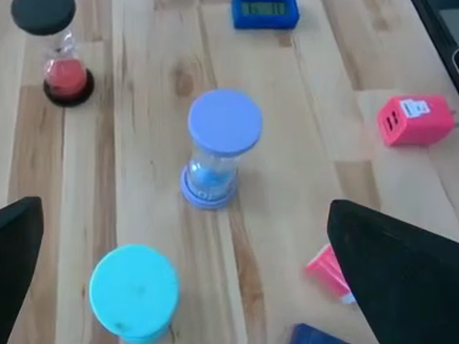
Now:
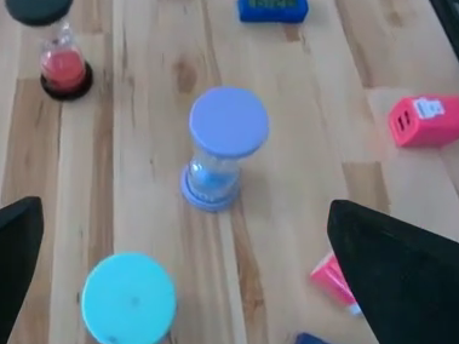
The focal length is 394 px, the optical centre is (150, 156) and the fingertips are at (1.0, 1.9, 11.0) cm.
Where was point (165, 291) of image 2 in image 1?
[169, 281]
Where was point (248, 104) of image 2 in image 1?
[244, 105]
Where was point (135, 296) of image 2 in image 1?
[140, 285]
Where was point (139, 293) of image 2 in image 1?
[145, 283]
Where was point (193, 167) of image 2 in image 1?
[192, 167]
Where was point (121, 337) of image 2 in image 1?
[128, 324]
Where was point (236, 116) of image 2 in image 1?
[233, 116]
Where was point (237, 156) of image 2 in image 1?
[235, 154]
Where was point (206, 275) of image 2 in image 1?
[206, 270]
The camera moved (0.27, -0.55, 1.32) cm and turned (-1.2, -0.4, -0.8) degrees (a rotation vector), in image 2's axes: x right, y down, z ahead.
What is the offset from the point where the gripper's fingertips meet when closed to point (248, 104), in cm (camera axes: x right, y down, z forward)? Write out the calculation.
In image 1: (244, 105)
Lens distortion: small
Without the rotation = (244, 105) rotated by (1.2, 0.4, 0.8) degrees = (248, 98)
Disparity in y = 98 - 104 = -6 px, too small to triangulate
Depth ~ 22.5 cm
Right of the camera = (x - centre x) * depth / focal length = (248 - 150) * 22.5 / 394 = 5.6 cm
Down from the camera = (y - centre y) * depth / focal length = (104 - 156) * 22.5 / 394 = -3.0 cm
Offset = (right, down, depth) - fingertips = (5.6, -3.0, 22.5) - (1.0, 1.9, 11.0) = (4.6, -4.9, 11.5) cm
Would closing now pinch that exact spot? no
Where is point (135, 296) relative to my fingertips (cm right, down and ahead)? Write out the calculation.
In image 1: (140, 285)
Lens distortion: small
Without the rotation = (140, 285) rotated by (1.2, 0.4, 0.8) degrees = (141, 276)
Disparity in y = 276 - 296 = -20 px
Pixels from centre = 276 - 156 = 120 px
Depth = (focal length * move down - pixels from centre * move ahead) / disparity = (394 * (-0.55) - 120 * 1.32) / (-20) = (-216.7 - 158.4) / (-20) = -375.1 / (-20) = 18.8 cm
Right of the camera = (x - centre x) * depth / focal length = (135 - 150) * 18.8 / 394 = -0.7 cm
Down from the camera = (y - centre y) * depth / focal length = (296 - 156) * 18.8 / 394 = 6.7 cm
Offset = (right, down, depth) - fingertips = (-0.7, 6.7, 18.8) - (1.0, 1.9, 11.0) = (-1.7, 4.8, 7.8) cm
Would closing now pinch that exact spot? no
